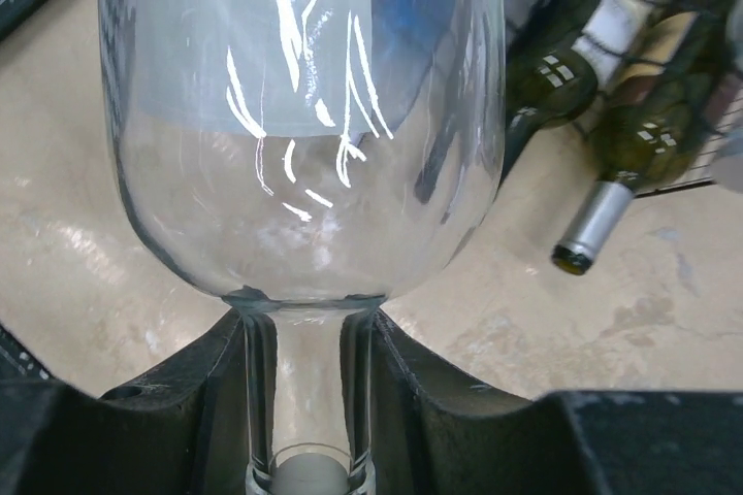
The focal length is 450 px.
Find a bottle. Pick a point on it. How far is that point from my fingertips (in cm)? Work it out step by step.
Where the fingertips would meet: pixel (307, 333), depth ≈ 14.8 cm
Bottle: pixel (674, 93), depth ≈ 31.2 cm
Forward = object depth - fingertip depth = 31.2 - 14.8 = 16.4 cm
Right of the fingertips ≈ 25.6 cm
Down from the fingertips ≈ -13.9 cm
Distance = √(forward² + right² + down²) = √(16.4² + 25.6² + (-13.9)²) = 33.4 cm
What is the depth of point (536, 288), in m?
0.384
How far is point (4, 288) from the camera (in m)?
0.344
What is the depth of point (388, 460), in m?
0.092
